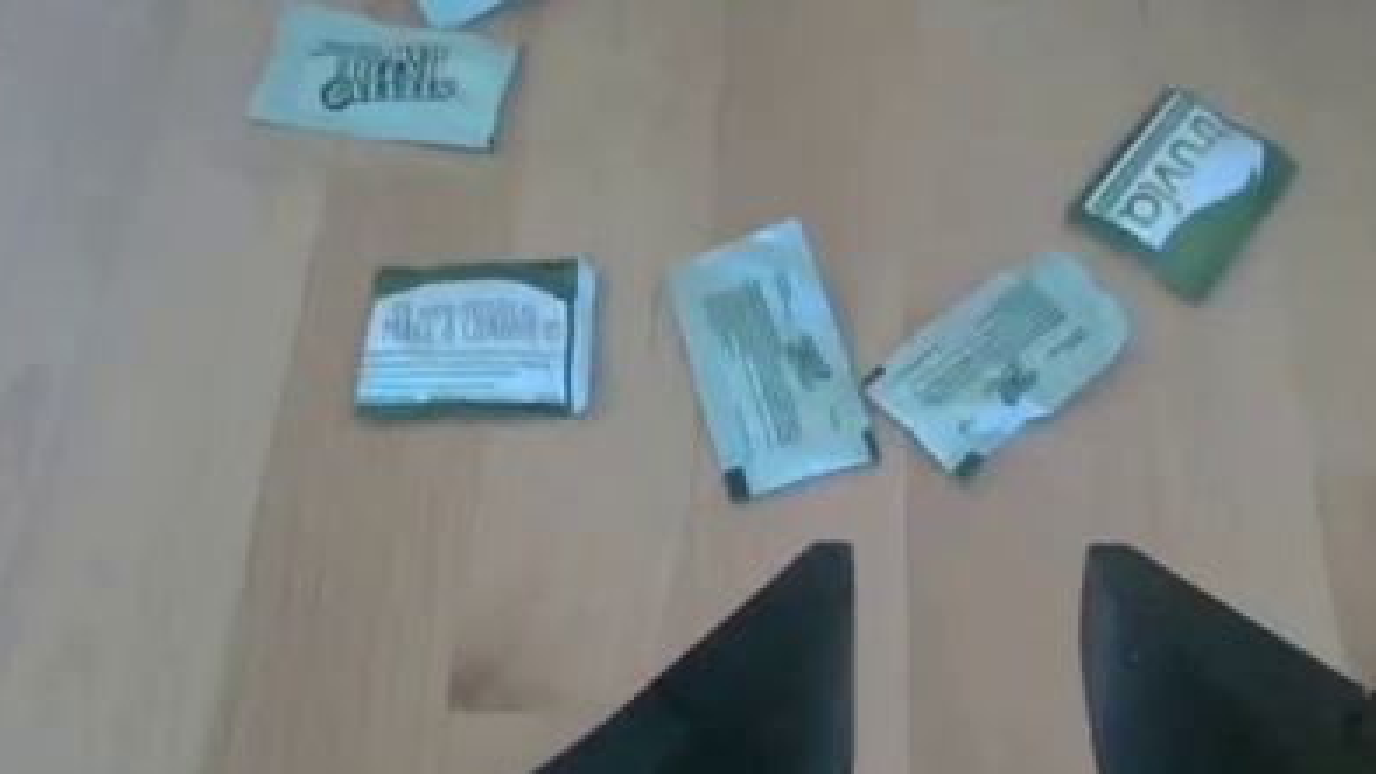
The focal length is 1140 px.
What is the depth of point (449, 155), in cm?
28.2
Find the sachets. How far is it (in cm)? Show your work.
Location: (772, 358)
Endpoints: (695, 386), (841, 338)
Size in the image = sqrt((841 - 695)^2 + (386 - 338)^2) = 154 px
Physical size: about 3.5 cm
Distance from the camera = focal length * physical size / size in the image = 1140 * 3.5 / 154 = 25.9 cm
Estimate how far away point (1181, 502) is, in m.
0.26
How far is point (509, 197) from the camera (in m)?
0.28
